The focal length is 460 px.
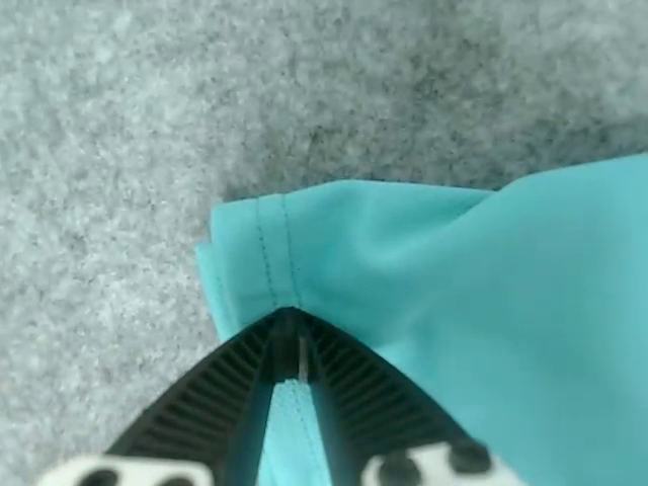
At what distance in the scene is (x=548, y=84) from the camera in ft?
0.365

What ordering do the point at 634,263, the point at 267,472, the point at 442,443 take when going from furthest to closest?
the point at 267,472
the point at 634,263
the point at 442,443

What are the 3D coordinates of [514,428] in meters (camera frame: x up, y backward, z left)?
(-0.048, -0.119, -0.050)

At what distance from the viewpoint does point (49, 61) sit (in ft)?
0.375

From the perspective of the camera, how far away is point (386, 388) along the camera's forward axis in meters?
0.092

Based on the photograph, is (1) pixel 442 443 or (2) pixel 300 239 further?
(2) pixel 300 239

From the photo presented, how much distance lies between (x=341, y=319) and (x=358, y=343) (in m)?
0.013

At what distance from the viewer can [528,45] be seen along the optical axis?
0.109 meters

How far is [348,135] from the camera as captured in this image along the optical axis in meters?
0.115

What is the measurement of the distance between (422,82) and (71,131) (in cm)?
9.0

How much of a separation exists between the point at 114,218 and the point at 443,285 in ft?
0.286

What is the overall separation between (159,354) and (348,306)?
0.056 meters

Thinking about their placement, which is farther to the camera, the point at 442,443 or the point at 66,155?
the point at 66,155

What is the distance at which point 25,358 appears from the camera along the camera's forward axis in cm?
13.0

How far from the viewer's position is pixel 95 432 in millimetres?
134

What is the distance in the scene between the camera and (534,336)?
0.115 metres

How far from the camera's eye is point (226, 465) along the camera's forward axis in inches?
2.95

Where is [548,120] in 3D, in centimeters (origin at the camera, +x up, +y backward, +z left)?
(3.0, -11.3, -5.5)

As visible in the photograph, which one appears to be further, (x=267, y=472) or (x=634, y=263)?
(x=267, y=472)

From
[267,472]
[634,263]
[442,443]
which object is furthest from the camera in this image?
[267,472]

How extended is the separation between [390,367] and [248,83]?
0.076 metres

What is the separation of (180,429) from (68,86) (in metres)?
0.089

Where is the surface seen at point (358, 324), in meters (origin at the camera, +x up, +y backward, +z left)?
(-0.021, -0.119, -0.009)
